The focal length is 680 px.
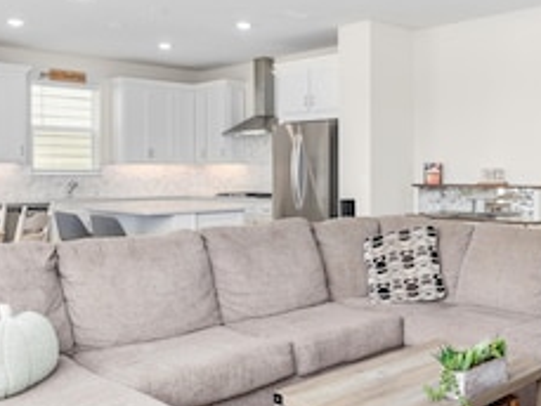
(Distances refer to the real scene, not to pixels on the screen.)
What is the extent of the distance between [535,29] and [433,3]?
933 mm

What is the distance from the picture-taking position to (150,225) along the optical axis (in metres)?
6.48

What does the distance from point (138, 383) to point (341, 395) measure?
795mm

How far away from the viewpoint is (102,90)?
8.37m

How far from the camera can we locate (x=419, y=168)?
6.57 meters

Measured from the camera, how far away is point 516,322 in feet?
10.7

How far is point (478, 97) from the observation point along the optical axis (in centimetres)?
605

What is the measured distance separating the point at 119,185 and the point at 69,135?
841 mm

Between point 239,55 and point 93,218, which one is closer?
point 93,218

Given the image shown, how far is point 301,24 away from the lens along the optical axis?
20.8 ft

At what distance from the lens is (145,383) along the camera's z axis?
2630 mm

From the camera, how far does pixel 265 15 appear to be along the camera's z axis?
600 cm

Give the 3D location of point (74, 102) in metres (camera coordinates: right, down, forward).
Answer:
(-2.24, -1.19, 8.22)

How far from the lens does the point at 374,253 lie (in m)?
3.93

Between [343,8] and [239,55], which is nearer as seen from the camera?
[343,8]

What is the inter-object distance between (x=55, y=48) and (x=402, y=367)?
6.50 metres

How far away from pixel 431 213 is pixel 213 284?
137 inches

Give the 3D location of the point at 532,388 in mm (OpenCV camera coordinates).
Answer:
(1193, 835, 2966)

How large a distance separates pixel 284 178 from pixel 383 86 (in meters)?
1.59

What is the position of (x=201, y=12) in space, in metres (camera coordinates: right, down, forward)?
(-0.56, -1.66, 5.95)
